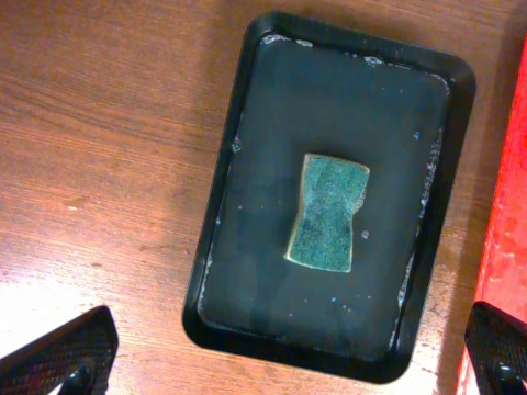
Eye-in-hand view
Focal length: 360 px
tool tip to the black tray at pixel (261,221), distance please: 223 mm.
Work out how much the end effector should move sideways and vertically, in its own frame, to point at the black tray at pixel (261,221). Left 28 mm; down 85 mm.
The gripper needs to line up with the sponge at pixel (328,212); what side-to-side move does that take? Right 30 mm.
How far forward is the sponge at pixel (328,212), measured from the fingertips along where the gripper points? 195 mm.
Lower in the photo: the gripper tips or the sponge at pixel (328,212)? The gripper tips.
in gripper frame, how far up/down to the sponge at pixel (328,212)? Down 71 mm.
